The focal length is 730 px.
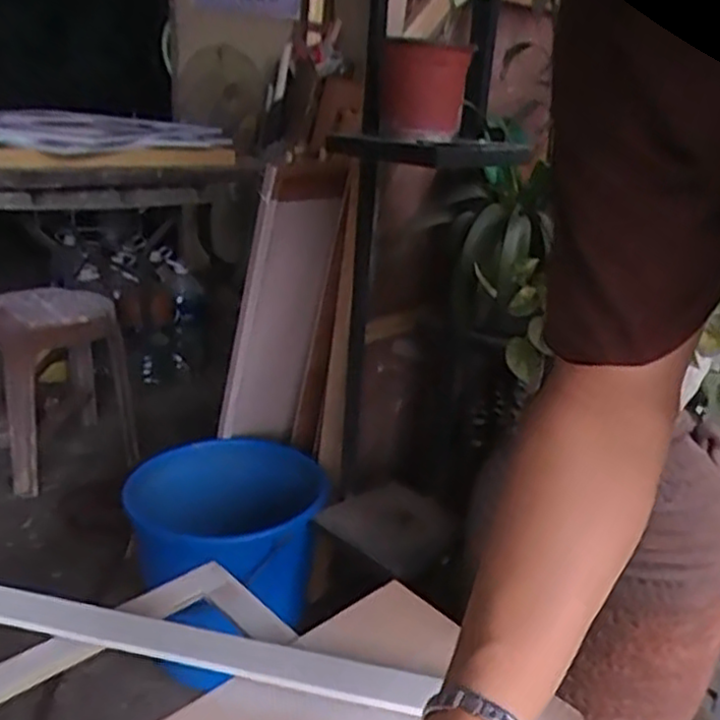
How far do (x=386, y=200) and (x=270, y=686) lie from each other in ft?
2.563

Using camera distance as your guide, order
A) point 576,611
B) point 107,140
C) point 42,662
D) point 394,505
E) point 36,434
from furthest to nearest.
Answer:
point 107,140, point 36,434, point 394,505, point 42,662, point 576,611

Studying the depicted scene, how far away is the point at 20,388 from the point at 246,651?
1.339m

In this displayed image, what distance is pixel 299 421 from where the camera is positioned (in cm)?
144.4

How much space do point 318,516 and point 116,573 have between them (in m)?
0.618

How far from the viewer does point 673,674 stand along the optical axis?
91.8 cm

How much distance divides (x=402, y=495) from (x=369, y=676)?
0.579 meters

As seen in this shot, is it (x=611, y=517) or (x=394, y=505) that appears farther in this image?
(x=394, y=505)

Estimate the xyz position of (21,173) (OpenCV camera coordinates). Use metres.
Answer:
(-0.912, -0.503, 1.974)

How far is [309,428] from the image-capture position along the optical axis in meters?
1.439

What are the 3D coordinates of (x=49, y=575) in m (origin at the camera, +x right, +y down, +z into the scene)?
(-0.677, 0.468, 1.595)

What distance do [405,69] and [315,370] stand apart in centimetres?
60.5

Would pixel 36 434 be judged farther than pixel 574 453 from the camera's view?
Yes

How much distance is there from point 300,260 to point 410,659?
2.630 feet

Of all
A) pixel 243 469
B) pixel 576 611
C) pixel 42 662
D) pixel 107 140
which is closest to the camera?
pixel 576 611

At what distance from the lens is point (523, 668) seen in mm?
349

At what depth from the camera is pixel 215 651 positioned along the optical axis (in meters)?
0.714

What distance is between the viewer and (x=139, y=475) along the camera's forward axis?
1302 millimetres

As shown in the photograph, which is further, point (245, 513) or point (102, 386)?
point (102, 386)

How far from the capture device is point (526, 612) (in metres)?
0.363

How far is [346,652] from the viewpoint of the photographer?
720mm

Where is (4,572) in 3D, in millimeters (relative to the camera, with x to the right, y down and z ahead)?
(-780, 466, 1607)

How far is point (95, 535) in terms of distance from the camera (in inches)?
69.30
